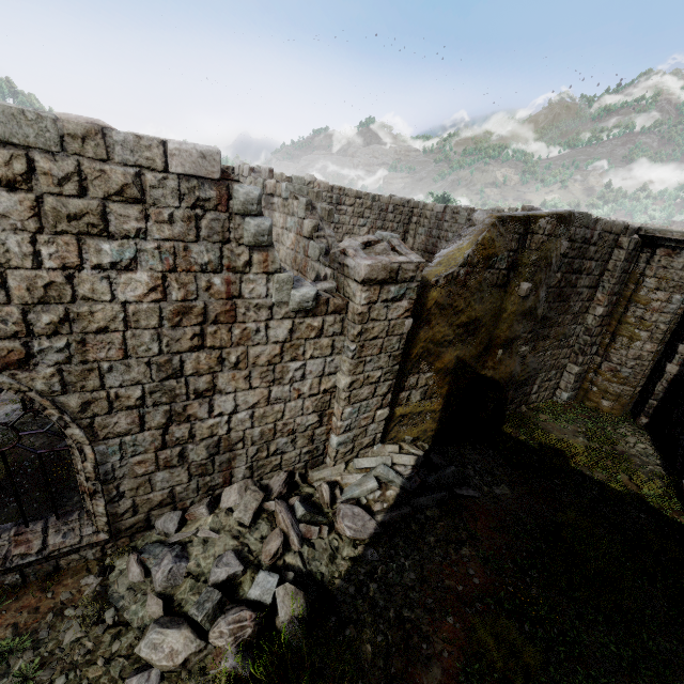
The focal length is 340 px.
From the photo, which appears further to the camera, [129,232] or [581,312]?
[581,312]

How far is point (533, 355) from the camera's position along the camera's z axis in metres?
10.6

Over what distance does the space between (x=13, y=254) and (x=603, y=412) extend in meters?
15.6

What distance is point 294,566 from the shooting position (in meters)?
5.61

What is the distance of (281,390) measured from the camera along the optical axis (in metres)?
6.22

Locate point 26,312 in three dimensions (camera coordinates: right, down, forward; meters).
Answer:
(-3.70, -0.34, 4.01)

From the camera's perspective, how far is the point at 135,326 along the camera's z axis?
182 inches

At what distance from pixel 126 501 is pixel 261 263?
14.6 ft

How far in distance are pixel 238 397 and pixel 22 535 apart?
3744mm

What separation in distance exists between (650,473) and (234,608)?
10576 mm

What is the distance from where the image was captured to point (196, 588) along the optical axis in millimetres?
5148

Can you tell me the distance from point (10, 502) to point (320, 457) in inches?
237

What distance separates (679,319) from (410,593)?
39.4ft

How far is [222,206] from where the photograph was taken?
4555 millimetres

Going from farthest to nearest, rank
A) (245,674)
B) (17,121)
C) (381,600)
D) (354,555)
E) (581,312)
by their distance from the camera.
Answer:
(581,312) → (354,555) → (381,600) → (245,674) → (17,121)

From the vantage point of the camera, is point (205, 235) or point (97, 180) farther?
point (205, 235)

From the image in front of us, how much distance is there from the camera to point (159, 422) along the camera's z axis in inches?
210

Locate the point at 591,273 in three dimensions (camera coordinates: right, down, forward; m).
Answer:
(7.63, -2.11, 10.45)

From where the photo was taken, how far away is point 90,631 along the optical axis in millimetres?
4766

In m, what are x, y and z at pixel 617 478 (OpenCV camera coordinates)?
(7.07, 3.50, 8.78)

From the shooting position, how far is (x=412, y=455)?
8086 mm

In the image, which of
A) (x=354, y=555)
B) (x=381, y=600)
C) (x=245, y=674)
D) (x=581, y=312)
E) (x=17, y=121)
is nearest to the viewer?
(x=17, y=121)
